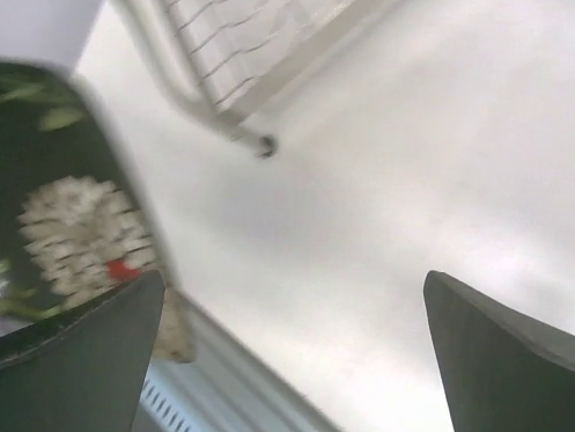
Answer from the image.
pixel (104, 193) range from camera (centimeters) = 23.0
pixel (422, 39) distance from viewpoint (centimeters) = 41.3
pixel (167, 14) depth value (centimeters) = 50.6
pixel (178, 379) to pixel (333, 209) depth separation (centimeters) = 6.6
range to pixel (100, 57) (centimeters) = 66.8
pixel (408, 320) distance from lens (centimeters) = 38.0
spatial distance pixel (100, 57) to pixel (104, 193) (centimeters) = 52.3
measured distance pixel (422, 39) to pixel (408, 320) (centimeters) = 25.2
